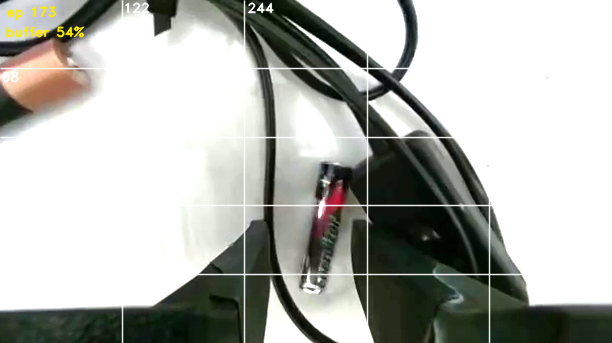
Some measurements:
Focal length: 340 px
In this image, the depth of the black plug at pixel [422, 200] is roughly 101 millimeters.
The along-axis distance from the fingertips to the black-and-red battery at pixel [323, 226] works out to 10 millimeters.
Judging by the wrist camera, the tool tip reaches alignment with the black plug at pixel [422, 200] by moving up.
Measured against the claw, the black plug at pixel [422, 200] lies right.
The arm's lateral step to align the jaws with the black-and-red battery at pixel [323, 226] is 4 millimeters to the right.
